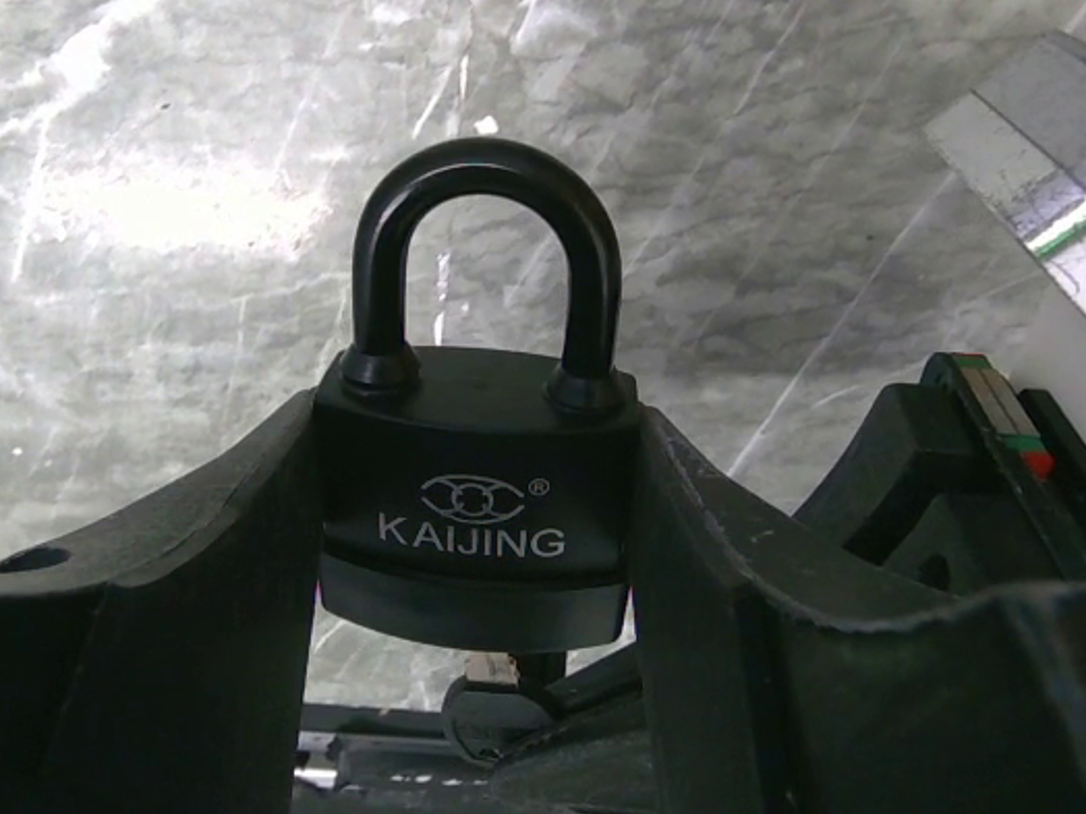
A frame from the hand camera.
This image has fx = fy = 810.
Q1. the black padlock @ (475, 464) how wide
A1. approximately 5.2 cm

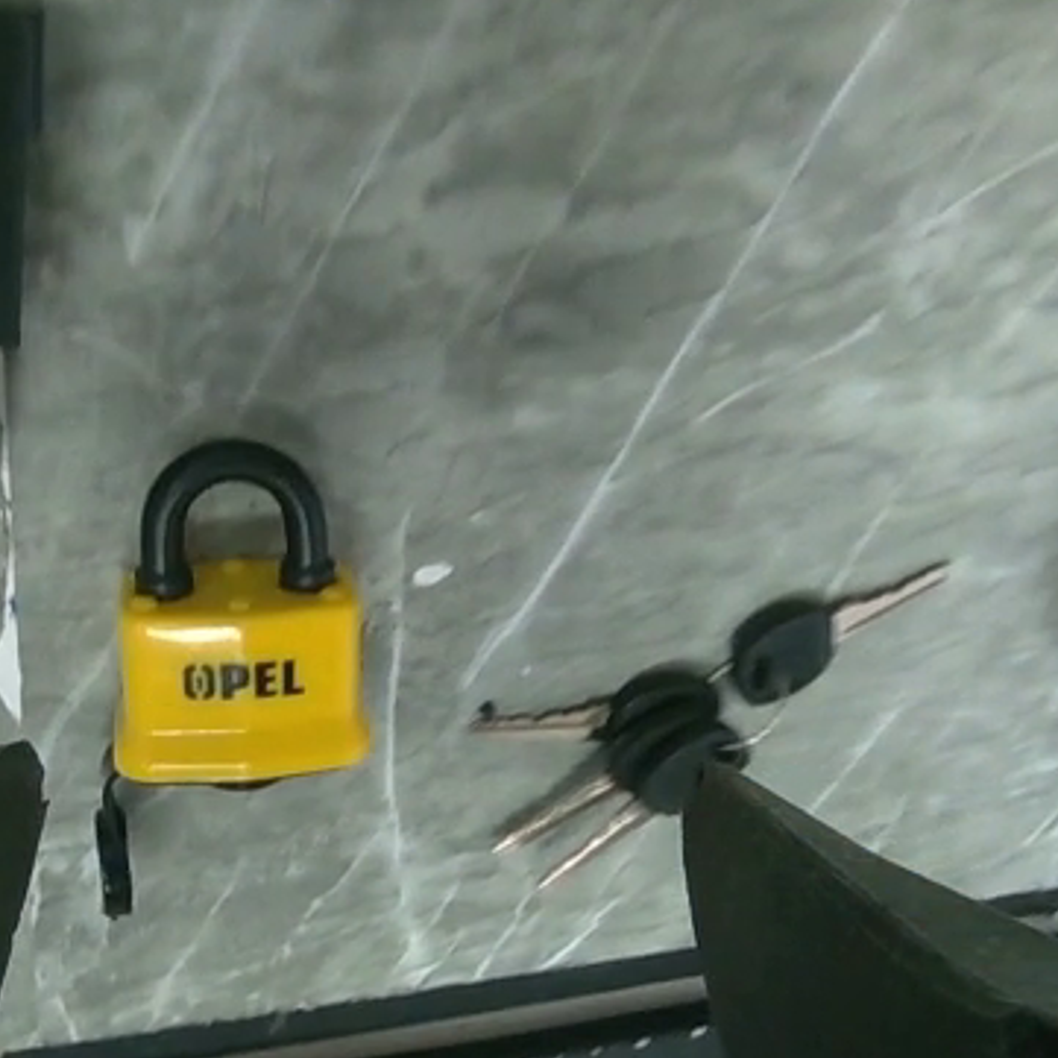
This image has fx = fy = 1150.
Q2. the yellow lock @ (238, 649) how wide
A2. approximately 4.3 cm

